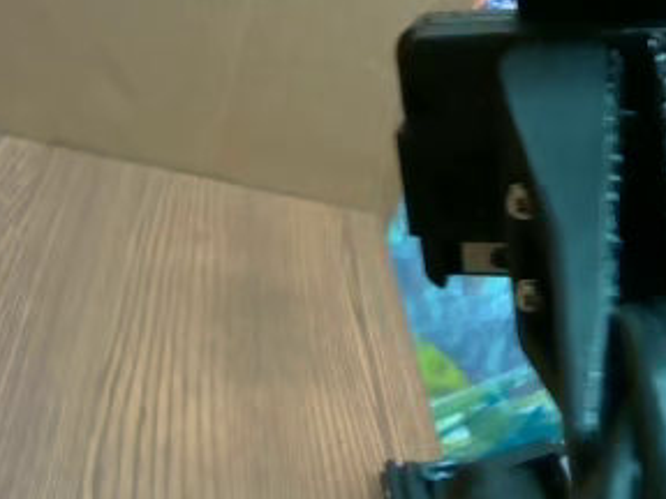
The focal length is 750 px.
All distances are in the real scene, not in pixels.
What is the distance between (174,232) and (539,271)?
0.648 metres

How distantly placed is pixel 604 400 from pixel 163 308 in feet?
1.985

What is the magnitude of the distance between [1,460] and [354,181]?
0.481 metres

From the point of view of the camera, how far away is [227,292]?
0.708 metres

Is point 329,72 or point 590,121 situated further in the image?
point 329,72

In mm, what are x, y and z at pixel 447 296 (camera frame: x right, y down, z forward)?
(152, 63, 983)

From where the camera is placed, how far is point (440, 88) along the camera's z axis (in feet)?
0.501

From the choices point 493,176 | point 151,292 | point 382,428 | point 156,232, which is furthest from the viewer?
point 156,232

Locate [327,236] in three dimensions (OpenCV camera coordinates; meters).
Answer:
(-0.003, -0.013, 0.830)

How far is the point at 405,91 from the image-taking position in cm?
15.9

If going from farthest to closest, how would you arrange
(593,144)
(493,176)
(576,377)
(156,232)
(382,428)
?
(156,232), (382,428), (493,176), (593,144), (576,377)

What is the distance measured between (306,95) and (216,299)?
249 mm

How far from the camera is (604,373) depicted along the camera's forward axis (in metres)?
0.089

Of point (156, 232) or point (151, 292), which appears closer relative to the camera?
point (151, 292)

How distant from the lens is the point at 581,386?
89 mm

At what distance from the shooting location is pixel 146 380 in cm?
59.3

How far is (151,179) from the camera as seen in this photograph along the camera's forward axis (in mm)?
832

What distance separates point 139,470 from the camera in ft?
1.711

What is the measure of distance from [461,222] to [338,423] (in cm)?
45.6

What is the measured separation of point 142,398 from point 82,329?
0.278 ft

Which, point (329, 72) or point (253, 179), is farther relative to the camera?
point (253, 179)

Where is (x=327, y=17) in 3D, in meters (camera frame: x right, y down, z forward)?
(-0.002, -0.227, 0.769)

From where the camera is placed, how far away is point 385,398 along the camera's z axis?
25.14 inches
